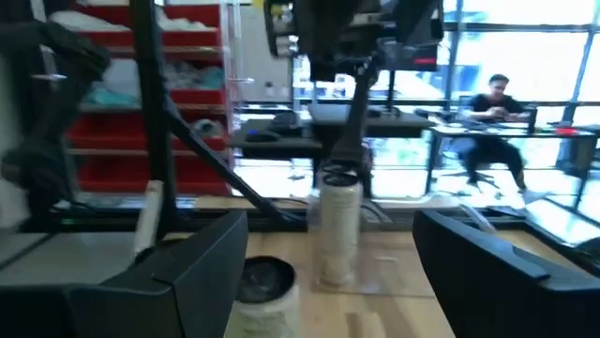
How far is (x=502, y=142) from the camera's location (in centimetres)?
298.0

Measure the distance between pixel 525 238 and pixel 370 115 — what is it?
2.400 ft

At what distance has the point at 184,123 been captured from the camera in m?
0.557

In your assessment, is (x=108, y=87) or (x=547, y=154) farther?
(x=547, y=154)

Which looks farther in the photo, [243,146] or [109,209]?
[243,146]

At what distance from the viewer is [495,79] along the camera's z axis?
3.031m

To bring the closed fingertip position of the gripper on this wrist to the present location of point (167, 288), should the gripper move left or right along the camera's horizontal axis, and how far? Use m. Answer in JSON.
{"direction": "left", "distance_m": 0.036}

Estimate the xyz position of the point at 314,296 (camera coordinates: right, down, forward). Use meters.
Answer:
(0.013, 0.181, 0.434)

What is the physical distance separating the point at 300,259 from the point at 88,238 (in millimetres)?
422

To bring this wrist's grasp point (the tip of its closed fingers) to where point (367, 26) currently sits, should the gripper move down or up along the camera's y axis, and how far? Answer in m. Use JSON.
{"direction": "up", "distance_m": 0.159}

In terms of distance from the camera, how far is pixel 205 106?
222.9cm

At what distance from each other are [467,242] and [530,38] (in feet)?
14.385

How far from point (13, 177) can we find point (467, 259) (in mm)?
754

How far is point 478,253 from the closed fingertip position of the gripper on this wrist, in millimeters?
48

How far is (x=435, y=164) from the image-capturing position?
8.566 feet

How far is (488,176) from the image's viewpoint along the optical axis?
3198 millimetres

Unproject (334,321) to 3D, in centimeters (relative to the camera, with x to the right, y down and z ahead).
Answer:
(3.6, 19.5, 38.8)

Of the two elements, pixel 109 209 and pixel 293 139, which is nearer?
pixel 109 209

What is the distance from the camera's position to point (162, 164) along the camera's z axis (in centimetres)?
56.5

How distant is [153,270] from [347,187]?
362 mm

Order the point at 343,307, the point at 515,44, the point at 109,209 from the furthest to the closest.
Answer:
1. the point at 515,44
2. the point at 109,209
3. the point at 343,307

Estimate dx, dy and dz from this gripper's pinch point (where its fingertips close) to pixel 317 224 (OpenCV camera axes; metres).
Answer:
(0.006, 0.061, 0.326)

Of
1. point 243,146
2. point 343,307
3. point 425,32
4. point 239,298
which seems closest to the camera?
point 239,298

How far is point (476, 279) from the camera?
0.240 ft

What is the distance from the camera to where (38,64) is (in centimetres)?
238.8

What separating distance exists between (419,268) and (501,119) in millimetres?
2724

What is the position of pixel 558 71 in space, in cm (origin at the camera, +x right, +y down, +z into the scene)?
(291.7, -112.4, 348.0)
